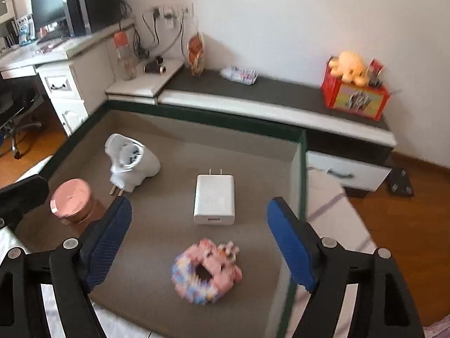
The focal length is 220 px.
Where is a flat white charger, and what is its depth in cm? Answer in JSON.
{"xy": [214, 199], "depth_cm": 21.1}
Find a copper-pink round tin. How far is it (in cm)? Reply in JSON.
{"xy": [73, 200], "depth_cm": 17.8}
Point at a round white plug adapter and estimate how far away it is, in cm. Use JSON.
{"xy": [130, 162], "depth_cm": 23.6}
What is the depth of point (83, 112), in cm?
96.1
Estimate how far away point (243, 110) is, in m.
0.89
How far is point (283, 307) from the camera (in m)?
0.12
